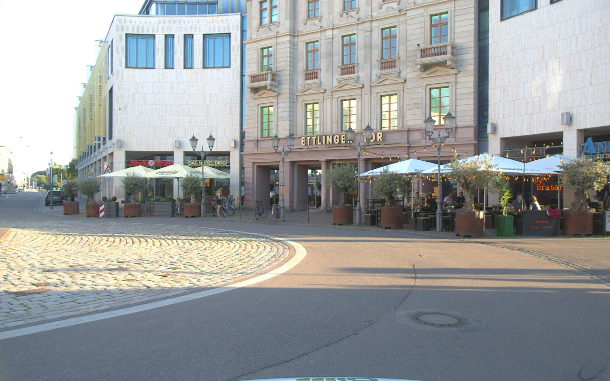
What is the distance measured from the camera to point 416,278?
8.99 metres

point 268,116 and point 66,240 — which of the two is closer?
point 66,240

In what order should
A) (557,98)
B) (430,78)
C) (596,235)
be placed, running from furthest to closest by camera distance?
(430,78) → (557,98) → (596,235)

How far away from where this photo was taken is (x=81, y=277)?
8211 millimetres

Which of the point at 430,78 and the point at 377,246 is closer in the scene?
the point at 377,246

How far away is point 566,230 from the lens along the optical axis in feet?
60.4

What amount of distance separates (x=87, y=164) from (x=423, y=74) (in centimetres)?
4979

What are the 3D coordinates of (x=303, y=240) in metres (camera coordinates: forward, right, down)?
(15.30, -0.20, 1.52)

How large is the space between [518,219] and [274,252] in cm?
1069

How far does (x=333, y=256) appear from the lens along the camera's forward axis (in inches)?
460

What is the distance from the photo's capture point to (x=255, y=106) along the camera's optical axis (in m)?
37.3

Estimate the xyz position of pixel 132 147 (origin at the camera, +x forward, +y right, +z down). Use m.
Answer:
(39.05, -13.53, -2.87)

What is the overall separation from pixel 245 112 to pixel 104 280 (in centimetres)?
3062

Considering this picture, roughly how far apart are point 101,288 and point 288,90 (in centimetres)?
2945

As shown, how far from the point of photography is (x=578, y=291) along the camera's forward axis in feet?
26.5

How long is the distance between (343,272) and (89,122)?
162 ft

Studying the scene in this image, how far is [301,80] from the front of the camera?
118ft

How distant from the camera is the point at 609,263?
1104 centimetres

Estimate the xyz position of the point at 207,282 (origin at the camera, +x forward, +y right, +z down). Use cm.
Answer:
(809, -161, 143)

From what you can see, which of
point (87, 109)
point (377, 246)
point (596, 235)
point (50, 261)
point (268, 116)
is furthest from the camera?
point (87, 109)

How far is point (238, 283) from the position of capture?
7997 millimetres

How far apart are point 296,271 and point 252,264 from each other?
1.20 meters

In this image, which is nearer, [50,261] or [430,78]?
[50,261]
